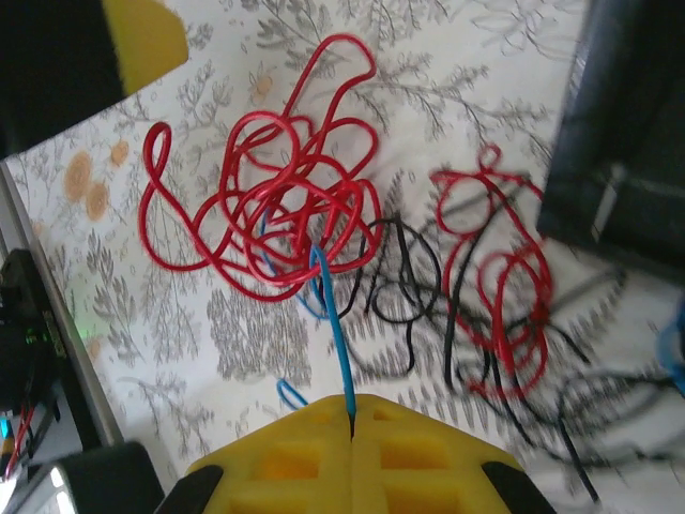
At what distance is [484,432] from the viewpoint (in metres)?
0.14

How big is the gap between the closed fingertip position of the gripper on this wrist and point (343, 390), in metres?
0.08

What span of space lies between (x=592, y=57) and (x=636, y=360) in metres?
0.09

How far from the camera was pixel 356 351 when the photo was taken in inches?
6.85

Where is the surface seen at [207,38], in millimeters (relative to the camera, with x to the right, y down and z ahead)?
(-87, -137, 259)

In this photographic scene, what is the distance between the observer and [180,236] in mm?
244

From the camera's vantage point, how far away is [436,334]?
0.518 ft

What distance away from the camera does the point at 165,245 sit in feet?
0.82

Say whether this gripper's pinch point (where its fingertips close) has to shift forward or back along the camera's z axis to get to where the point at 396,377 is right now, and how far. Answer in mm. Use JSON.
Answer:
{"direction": "forward", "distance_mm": 70}

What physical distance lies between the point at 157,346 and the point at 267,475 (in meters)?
0.20

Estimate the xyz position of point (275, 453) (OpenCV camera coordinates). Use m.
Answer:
(-0.012, 0.034, 0.071)

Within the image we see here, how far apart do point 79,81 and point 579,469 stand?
7.45 inches

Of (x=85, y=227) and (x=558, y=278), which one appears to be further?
(x=85, y=227)

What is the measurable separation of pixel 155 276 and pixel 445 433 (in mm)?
223

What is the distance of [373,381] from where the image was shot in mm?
168

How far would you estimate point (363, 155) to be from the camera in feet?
0.61

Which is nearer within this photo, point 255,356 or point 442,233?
point 442,233

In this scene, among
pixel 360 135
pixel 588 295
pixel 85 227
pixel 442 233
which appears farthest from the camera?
pixel 85 227

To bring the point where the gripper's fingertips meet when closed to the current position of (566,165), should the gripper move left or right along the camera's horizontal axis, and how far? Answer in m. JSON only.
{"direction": "right", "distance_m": 0.051}

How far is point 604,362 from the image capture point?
0.13 metres

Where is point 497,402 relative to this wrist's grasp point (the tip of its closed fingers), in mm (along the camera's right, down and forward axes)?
(51, 14, 50)

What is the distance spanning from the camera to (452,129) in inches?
6.55

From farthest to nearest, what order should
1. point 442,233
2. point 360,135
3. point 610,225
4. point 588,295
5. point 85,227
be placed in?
point 85,227, point 360,135, point 442,233, point 588,295, point 610,225

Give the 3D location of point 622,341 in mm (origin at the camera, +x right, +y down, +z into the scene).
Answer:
(85, 26, 127)

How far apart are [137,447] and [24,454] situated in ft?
0.42

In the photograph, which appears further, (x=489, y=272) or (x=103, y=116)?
(x=103, y=116)

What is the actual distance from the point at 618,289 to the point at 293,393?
13.3 cm
